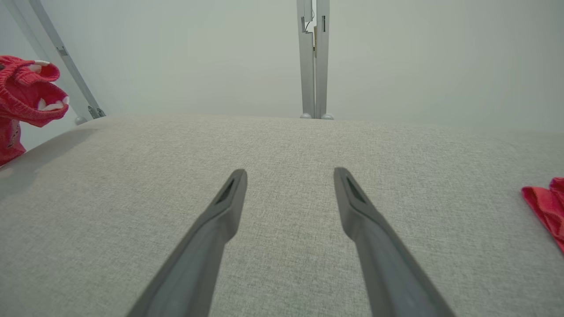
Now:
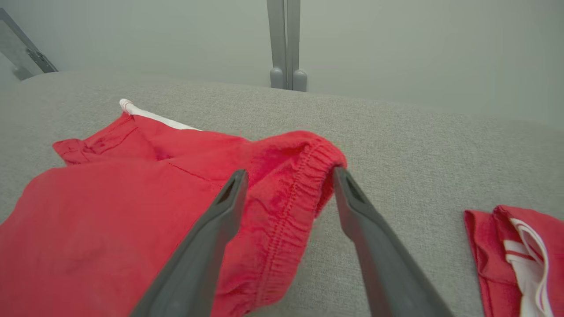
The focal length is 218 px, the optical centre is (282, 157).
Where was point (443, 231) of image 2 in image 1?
[507, 207]
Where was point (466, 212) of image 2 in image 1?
[524, 190]
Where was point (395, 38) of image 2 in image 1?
[412, 82]
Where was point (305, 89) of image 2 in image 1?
hidden
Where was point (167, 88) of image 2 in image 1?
[222, 118]
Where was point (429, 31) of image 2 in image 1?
[442, 73]
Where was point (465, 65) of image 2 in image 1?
[482, 100]
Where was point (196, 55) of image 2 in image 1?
[235, 107]
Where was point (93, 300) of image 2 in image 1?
hidden
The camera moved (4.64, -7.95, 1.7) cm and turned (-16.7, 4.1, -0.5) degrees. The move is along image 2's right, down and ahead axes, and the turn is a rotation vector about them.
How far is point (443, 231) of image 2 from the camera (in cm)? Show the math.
Match in image 1: (507, 207)
Lens distortion: too large to triangulate
Depth: about 19.5 cm
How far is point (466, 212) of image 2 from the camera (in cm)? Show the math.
Match in image 1: (524, 190)
Lens distortion: too large to triangulate
Depth: about 20.0 cm
